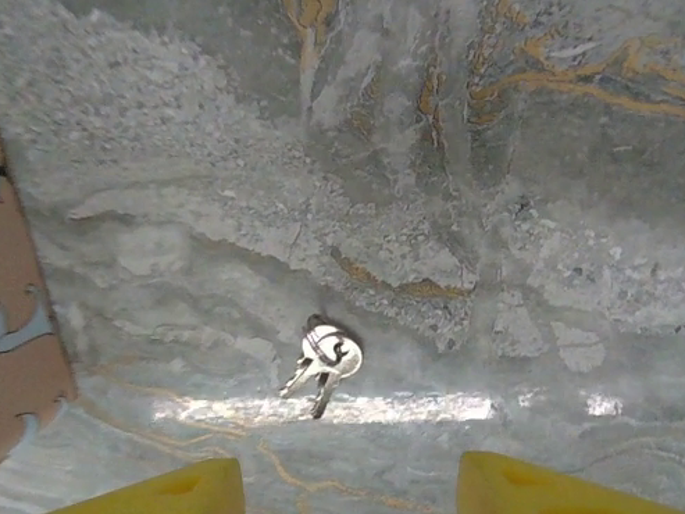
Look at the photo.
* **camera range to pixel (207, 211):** 15.5 centimeters.
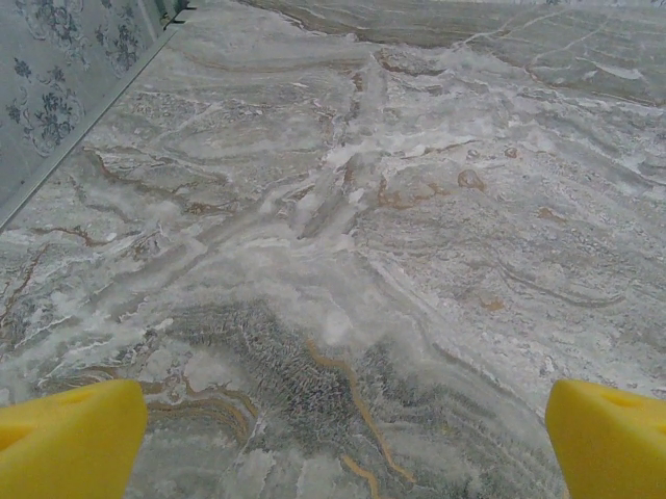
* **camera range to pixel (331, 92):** 27.3 centimeters.
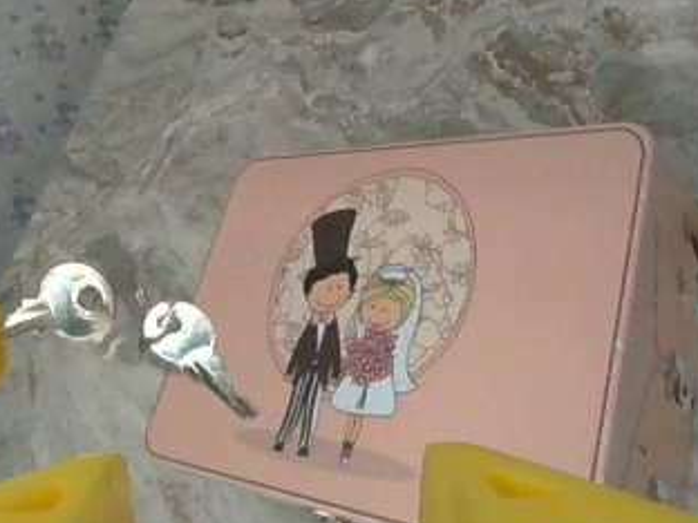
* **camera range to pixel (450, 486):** 8.4 centimeters.
